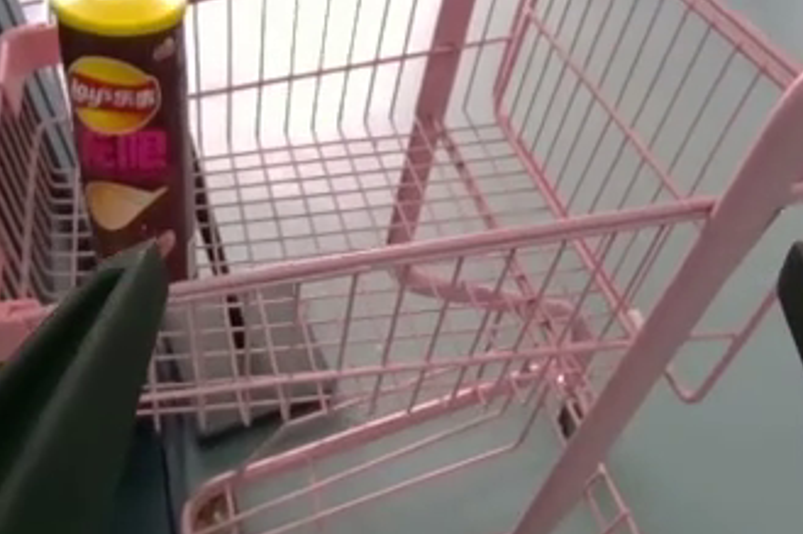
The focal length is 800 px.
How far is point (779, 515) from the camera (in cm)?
112.5
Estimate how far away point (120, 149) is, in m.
0.457
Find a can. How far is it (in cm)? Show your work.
Position in the image: (120, 6)
Opposite edges: (73, 126), (186, 122)
Apparent size = √((186 − 73)² + (126 − 122)²) = 113 px
Real size ≈ 6.2 cm
Distance = focal length × real size / apparent size = 800 × 6.2 / 113 = 43.9 cm
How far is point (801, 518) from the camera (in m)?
1.122
